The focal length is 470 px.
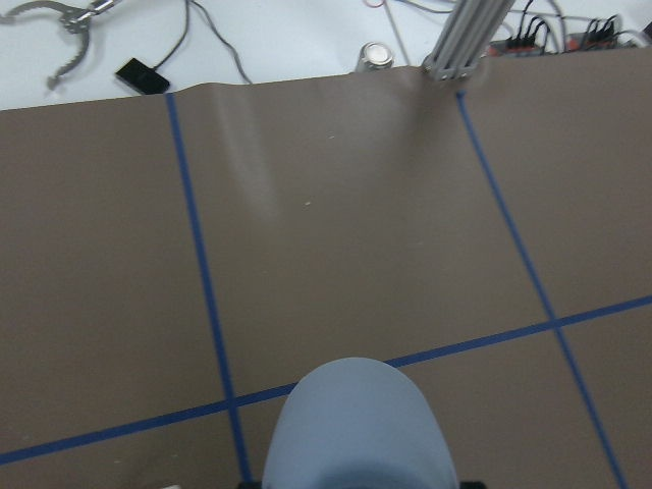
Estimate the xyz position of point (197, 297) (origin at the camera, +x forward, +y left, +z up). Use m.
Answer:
(0.522, 0.142, -0.057)

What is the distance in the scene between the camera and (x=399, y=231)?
1.810 ft

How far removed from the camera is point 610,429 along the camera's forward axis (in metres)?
0.493

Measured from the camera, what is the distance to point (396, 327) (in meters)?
0.518

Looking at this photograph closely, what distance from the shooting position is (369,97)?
0.598 metres

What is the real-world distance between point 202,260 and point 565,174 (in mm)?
451

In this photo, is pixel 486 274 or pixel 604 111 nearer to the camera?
pixel 486 274

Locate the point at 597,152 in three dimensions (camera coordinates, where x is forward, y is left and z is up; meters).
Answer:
(0.595, -0.342, 0.119)

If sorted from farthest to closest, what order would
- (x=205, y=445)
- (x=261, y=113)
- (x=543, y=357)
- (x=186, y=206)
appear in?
(x=261, y=113) > (x=186, y=206) > (x=543, y=357) > (x=205, y=445)

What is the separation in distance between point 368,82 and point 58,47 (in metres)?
0.414

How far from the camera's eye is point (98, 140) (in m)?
0.575

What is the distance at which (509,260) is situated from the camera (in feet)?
1.791

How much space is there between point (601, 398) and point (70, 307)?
58.1cm

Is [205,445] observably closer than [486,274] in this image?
Yes

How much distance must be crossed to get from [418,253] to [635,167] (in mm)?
304

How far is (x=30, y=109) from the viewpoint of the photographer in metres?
0.582

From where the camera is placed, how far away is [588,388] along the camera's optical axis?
50.5 centimetres

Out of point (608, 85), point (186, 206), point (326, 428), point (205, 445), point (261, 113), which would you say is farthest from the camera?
point (608, 85)

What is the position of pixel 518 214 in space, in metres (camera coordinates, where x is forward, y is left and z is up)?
(0.564, -0.229, 0.038)

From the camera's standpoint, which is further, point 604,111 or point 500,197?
point 604,111

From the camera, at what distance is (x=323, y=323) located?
1.697ft

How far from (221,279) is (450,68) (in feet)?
1.303

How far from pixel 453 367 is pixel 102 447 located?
0.371 m
